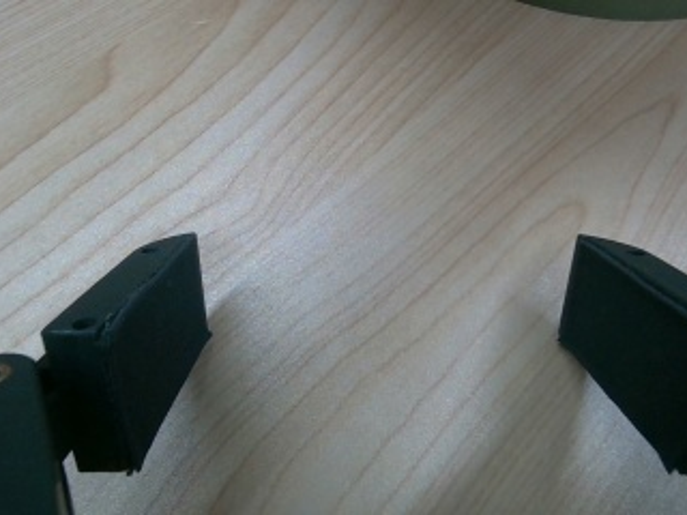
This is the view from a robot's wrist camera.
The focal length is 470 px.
Depth to the spot at pixel <65, 314>, please. Measure in mm. No need to be exact. Leave out the unit.

64

farther from camera: the spot at pixel <615, 112> than the spot at pixel <138, 280>?

Yep

From the camera, how far is the spot at pixel <460, 95>? Measure in mm. No need to be exact. Leave out the unit.

132

